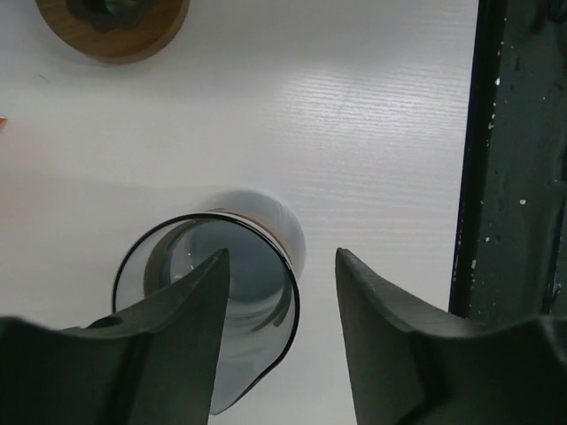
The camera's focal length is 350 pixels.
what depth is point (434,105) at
Approximately 25.3cm.
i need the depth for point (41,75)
Somewhere near 25.0cm.
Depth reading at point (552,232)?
25.7cm or so.
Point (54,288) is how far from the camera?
Estimated at 26.1cm.
